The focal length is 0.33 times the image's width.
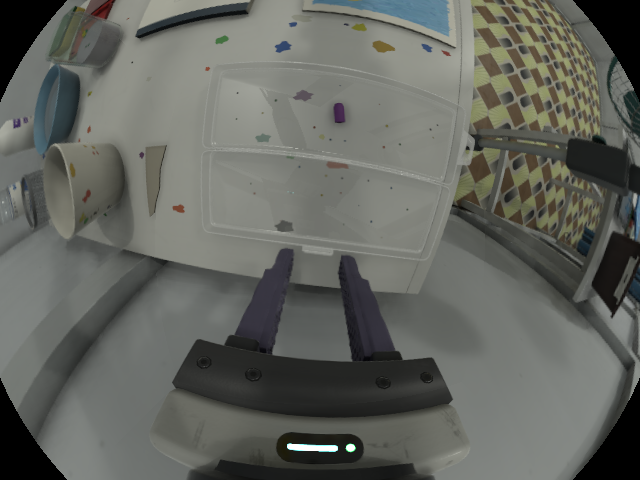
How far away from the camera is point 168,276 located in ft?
0.787

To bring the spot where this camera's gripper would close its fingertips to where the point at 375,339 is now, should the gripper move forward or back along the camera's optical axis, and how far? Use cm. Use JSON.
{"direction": "back", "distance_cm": 8.8}

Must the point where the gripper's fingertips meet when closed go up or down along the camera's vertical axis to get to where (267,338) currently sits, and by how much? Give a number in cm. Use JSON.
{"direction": "down", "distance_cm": 2.2}

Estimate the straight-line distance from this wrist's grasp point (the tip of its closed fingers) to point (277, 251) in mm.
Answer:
55

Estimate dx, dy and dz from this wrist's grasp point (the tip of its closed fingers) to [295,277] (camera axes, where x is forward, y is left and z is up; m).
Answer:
(0.051, 0.023, -0.022)

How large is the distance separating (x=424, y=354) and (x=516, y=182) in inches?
57.62

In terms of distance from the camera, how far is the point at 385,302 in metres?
0.271

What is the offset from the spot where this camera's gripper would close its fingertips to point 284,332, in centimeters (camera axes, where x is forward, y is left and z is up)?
(3.6, 3.4, -8.0)

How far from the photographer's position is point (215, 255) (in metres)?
0.207

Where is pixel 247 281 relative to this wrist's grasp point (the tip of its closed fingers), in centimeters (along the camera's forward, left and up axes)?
(10.2, 9.6, -3.9)

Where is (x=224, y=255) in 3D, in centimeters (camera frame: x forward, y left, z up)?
(20.7, 10.2, -1.6)

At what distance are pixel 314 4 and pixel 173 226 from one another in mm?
266

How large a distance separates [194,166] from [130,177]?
0.331ft

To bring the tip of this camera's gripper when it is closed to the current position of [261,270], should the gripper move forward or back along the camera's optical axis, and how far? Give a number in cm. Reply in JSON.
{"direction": "forward", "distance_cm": 4.7}

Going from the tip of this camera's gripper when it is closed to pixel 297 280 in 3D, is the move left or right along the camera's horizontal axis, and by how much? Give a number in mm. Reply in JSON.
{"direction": "left", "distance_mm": 21}

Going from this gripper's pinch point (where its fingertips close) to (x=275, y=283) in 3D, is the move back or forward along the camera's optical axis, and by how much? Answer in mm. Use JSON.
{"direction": "back", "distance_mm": 55}

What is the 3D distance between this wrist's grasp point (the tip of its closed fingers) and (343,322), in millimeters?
104

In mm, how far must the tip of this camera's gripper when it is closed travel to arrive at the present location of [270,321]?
87

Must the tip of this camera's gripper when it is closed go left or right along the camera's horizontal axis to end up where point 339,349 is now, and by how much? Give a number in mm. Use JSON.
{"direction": "right", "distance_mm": 22}

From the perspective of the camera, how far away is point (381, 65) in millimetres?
131
